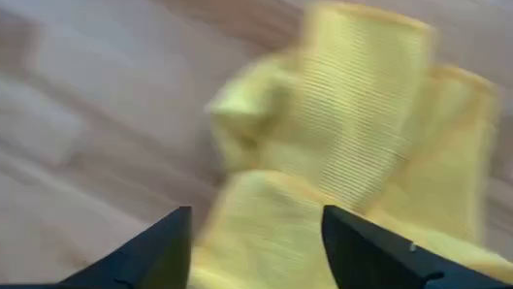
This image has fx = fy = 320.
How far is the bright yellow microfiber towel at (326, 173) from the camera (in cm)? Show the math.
Actual span ≈ 15.1 cm
Endpoints: (220, 195), (491, 139)
Span in the image = √((491 − 220)² + (195 − 139)²) = 277 px
Distance from the camera = focal length × actual span / span in the image = 320 × 15.1 / 277 = 17.4 cm
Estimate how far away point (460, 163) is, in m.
0.17
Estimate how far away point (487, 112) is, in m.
0.16
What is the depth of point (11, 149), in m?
0.21
